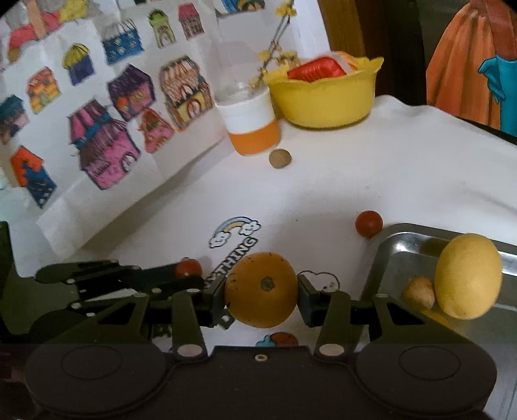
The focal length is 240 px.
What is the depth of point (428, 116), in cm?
32.4
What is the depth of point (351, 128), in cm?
35.5
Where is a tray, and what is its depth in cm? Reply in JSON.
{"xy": [404, 251], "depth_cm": 17.9}
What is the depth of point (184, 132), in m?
0.319
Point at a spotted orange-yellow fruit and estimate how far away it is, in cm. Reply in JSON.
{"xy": [261, 290], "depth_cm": 11.6}
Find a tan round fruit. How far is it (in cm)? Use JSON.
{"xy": [419, 292], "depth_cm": 13.2}
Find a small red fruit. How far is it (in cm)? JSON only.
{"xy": [368, 222], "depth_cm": 19.6}
